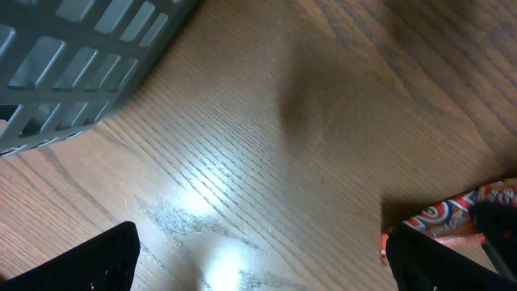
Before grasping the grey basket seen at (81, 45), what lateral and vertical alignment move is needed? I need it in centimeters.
Correction is 8.5 centimetres left and 6.1 centimetres up.
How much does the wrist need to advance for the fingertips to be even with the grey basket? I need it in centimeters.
About 6.2 centimetres, forward only.
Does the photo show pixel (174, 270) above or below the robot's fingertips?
Pixel (174, 270) appears below the robot's fingertips in the photo.
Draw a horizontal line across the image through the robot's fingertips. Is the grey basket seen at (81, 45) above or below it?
In the image, the grey basket seen at (81, 45) is above the robot's fingertips.
